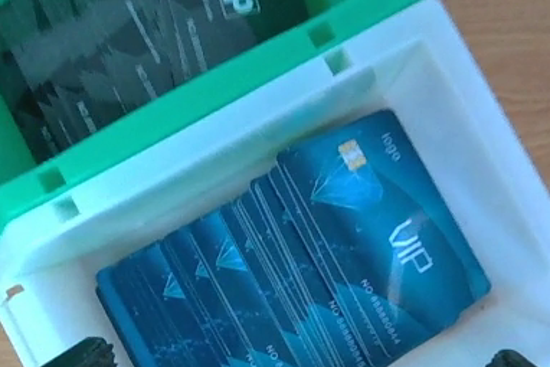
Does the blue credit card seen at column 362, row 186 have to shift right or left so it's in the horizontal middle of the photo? Left
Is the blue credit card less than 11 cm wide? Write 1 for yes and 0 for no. 1
